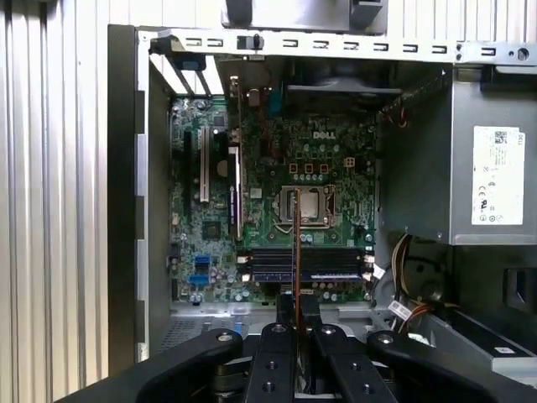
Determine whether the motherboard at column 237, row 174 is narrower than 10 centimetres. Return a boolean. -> False
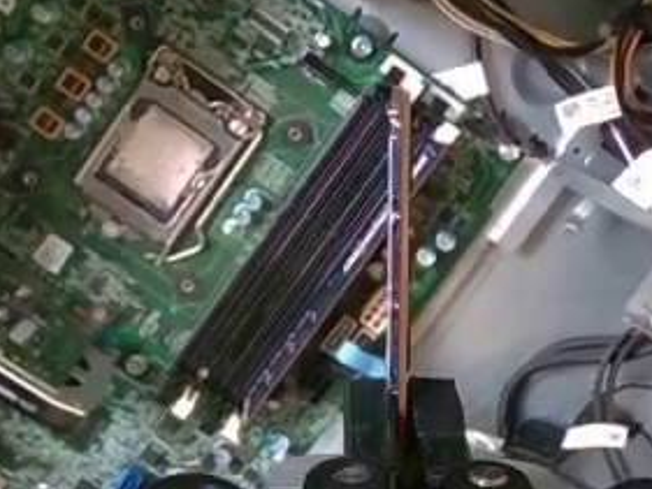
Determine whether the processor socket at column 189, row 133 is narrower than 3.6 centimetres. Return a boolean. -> False
